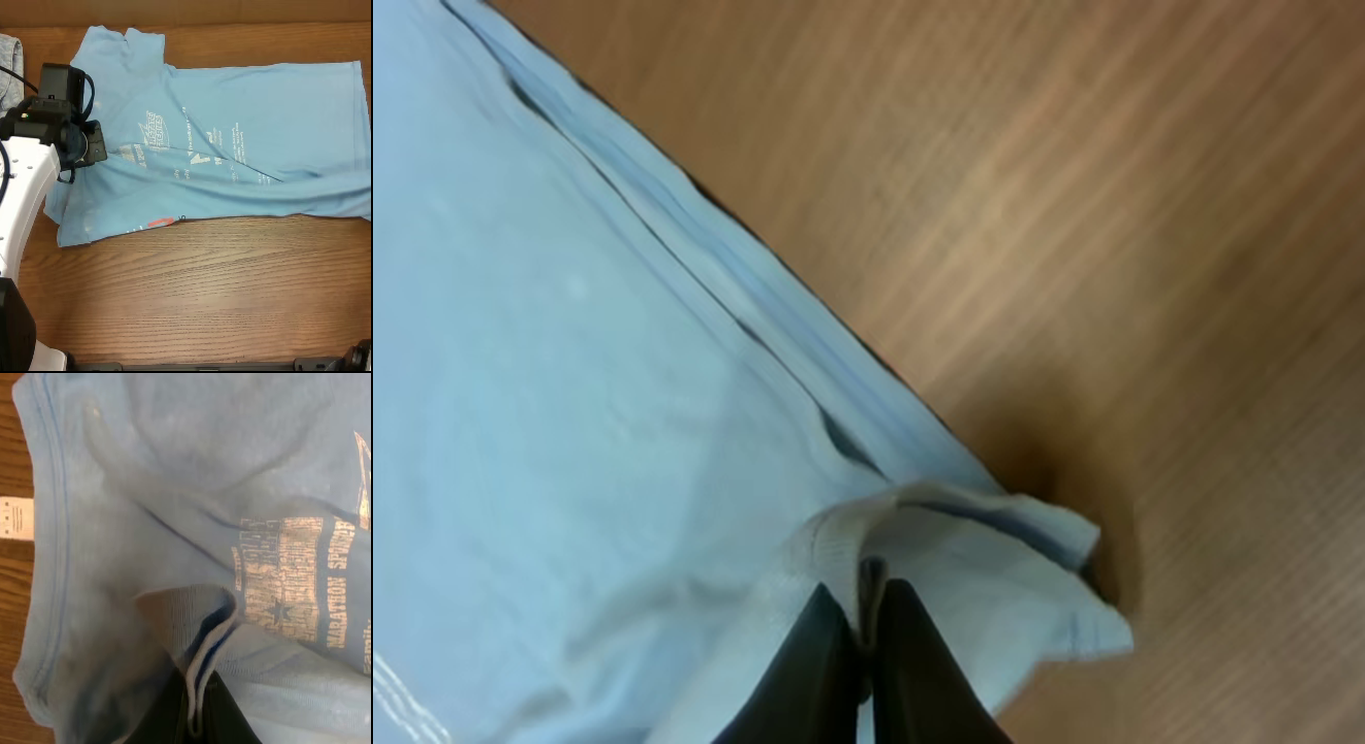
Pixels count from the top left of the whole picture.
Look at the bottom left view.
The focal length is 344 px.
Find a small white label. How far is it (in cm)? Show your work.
Location: (14, 517)
Opposite edges: (15, 496), (15, 539)
Size in the image = 539 - 496 = 43 px
Physical size ≈ 2.7 cm
Depth = focal length * physical size / size in the image = 344 * 2.7 / 43 = 21.6 cm
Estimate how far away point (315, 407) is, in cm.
21.5
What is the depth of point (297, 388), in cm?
21.4
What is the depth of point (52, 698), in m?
0.22
